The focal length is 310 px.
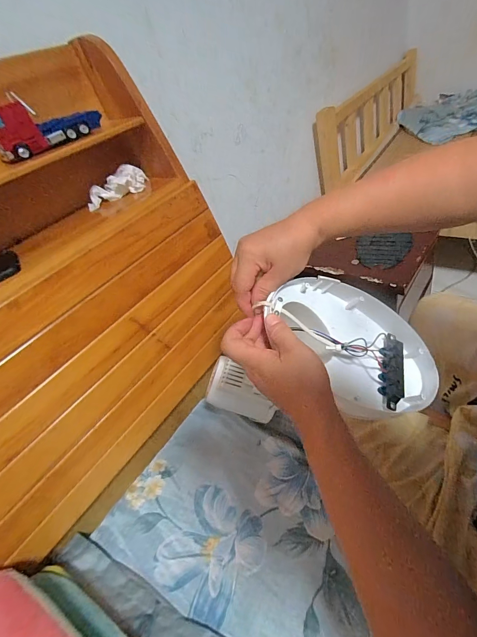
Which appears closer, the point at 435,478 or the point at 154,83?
the point at 435,478

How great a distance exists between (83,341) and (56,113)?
38.5cm

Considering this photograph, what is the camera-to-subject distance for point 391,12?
3.734ft

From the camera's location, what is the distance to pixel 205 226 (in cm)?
59.8

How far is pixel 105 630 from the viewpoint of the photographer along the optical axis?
0.44 meters

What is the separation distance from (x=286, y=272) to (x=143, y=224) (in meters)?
0.30

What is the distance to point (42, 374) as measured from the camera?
471 mm

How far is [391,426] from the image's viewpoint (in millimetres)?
401

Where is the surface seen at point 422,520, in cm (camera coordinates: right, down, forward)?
(19.4, 20.7, 33.5)

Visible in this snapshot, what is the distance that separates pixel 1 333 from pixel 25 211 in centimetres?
26.2

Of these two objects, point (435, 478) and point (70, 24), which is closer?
point (435, 478)

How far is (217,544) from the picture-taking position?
545 millimetres

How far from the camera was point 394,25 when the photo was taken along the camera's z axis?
114.8 centimetres

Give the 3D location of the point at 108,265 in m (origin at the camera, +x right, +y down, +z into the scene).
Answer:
(-0.199, -0.087, 0.497)

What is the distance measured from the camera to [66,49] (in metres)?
0.49

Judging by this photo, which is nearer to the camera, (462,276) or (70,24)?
(70,24)

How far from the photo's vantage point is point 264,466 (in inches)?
23.39

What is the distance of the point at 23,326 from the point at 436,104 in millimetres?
1901

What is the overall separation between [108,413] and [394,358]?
17.77 inches

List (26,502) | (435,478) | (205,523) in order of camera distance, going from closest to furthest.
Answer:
(435,478), (26,502), (205,523)

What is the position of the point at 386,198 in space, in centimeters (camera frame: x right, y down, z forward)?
(15.3, -12.5, 29.7)

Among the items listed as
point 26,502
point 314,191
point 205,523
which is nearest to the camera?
point 26,502

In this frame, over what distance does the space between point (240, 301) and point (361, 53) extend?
1239 millimetres
